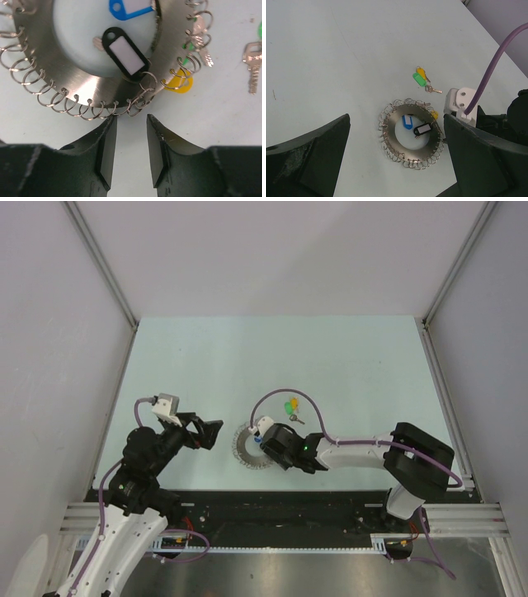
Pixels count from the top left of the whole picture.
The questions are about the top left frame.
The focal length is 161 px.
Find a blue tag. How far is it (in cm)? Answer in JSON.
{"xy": [130, 8], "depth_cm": 13.0}
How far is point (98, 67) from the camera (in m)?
0.140
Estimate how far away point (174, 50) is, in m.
0.141
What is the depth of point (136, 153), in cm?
17.0
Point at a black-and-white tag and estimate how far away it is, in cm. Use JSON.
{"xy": [125, 55], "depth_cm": 13.4}
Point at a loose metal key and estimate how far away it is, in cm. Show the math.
Pixel: (251, 62)
Opposite edges: (252, 42), (252, 94)
Apparent size = 94 - 42 = 52 px
Real size ≈ 5.4 cm
Depth = focal length * real size / apparent size = 161 * 5.4 / 52 = 16.7 cm
